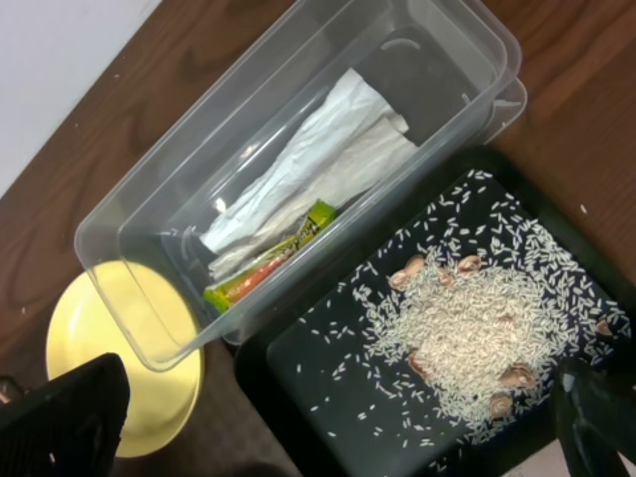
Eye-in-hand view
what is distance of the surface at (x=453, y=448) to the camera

I'd say 13.0 inches.

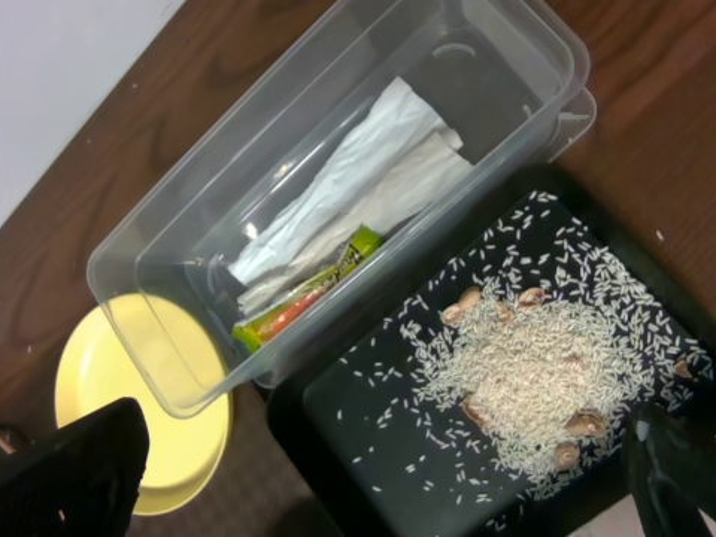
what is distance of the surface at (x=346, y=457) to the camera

I'd say 14.7 inches.

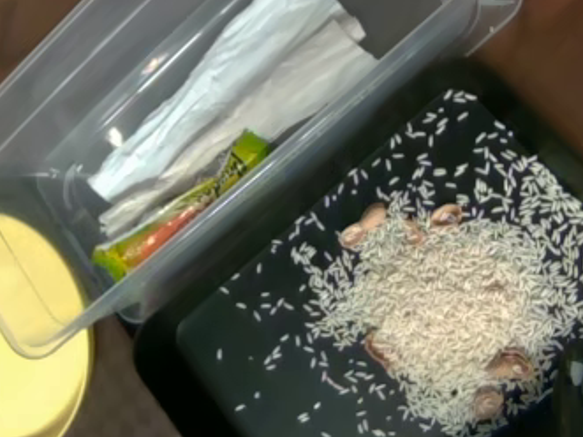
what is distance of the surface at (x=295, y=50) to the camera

I'd say 13.1 inches.

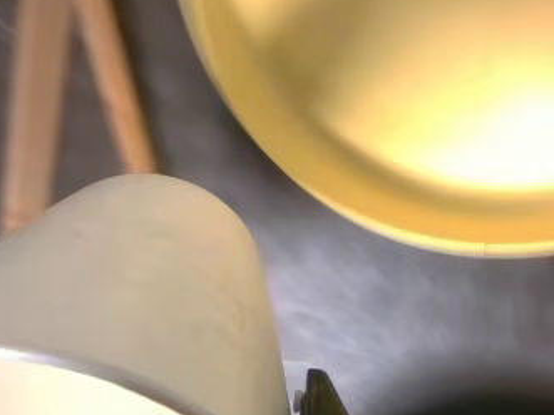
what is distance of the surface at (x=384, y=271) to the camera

I'd say 7.6 inches.

